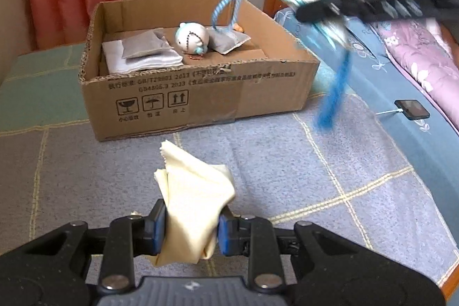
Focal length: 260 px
* **true width of the small round white plush toy (cm):** 4.7
* **farther from viewpoint the small black tag vs the crumpled pale yellow cloth located at x=195, y=192:** small black tag
* **front-most of the open cardboard box, the folded white cloth located at x=143, y=58:** open cardboard box
